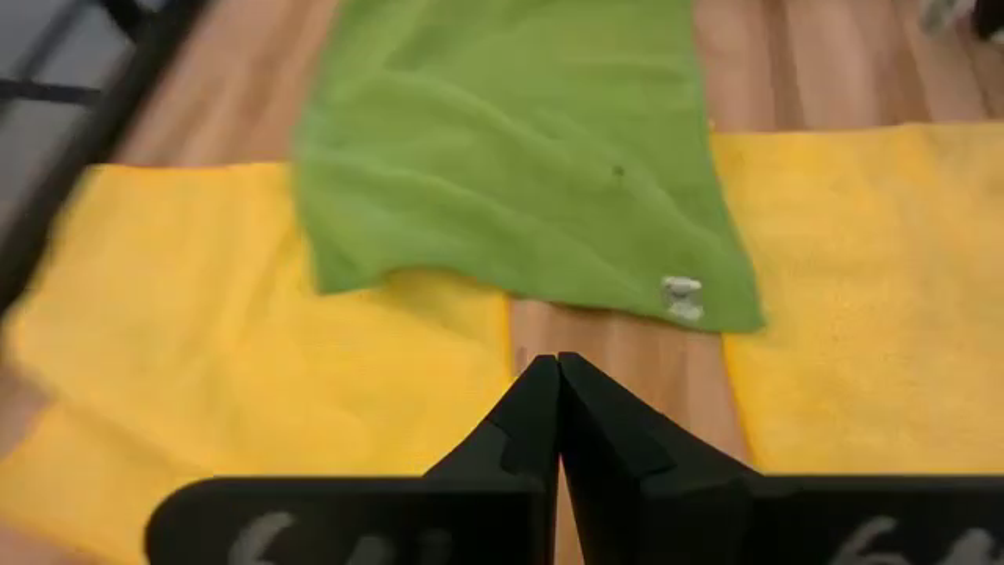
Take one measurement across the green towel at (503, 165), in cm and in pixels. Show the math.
Physical span ~ 27.4 cm
Opposite edges: (295, 165), (711, 165)
Span in pixels = 711 - 295 = 416 px
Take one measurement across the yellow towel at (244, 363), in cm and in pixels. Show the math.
Physical span ~ 28.4 cm
Opposite edges: (19, 363), (509, 363)
Span in pixels = 509 - 19 = 490 px
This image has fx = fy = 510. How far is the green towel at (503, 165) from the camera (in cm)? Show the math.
Depth = focal length * physical span / span in pixels = 510 * 27.4 / 416 = 33.6 cm
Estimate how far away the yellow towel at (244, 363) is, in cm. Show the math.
Depth = focal length * physical span / span in pixels = 510 * 28.4 / 490 = 29.6 cm
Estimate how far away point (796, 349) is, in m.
0.282
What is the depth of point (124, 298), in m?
0.310
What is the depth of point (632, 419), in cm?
7.3
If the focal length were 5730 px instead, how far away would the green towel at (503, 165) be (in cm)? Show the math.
Depth = focal length * physical span / span in pixels = 5730 * 27.4 / 416 = 377.4 cm
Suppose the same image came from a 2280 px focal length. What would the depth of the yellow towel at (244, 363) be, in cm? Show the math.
Depth = focal length * physical span / span in pixels = 2280 * 28.4 / 490 = 132.1 cm
